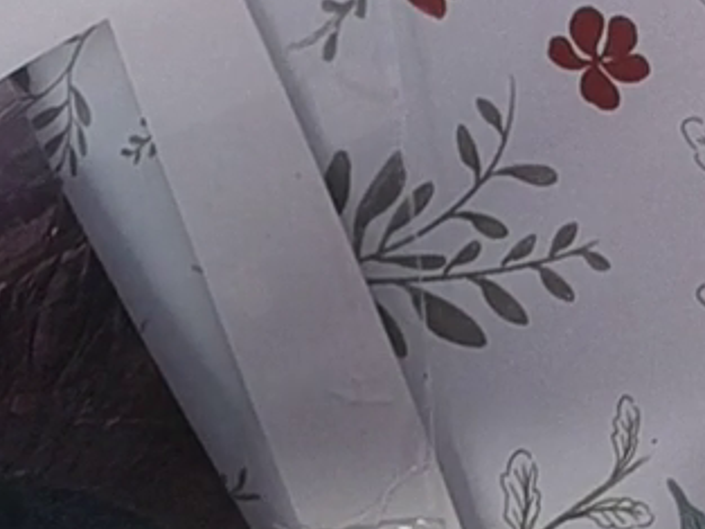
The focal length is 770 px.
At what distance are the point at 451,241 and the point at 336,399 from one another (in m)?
0.03

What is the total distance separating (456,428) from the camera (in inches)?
4.79

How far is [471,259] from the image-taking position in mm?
123

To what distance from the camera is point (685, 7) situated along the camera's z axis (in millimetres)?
119

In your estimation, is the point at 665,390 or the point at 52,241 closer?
the point at 665,390

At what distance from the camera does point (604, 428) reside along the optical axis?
0.12 meters

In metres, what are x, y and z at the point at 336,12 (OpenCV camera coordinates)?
(-0.002, -0.044, 0.130)

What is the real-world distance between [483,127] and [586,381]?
4.4cm

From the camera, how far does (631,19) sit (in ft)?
0.40

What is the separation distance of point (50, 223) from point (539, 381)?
0.302ft

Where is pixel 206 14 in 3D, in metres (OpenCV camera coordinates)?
(-0.026, -0.046, 0.134)

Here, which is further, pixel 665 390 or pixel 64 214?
pixel 64 214

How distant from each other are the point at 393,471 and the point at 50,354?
0.07m

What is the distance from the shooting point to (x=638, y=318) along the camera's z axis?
0.12 meters

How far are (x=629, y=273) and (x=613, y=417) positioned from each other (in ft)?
0.08

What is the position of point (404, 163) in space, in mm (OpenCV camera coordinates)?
(9, -17, 126)

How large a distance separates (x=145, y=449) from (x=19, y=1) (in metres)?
0.09

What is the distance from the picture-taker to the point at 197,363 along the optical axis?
129 millimetres

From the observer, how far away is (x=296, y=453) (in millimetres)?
126

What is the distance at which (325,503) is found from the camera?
0.407 feet
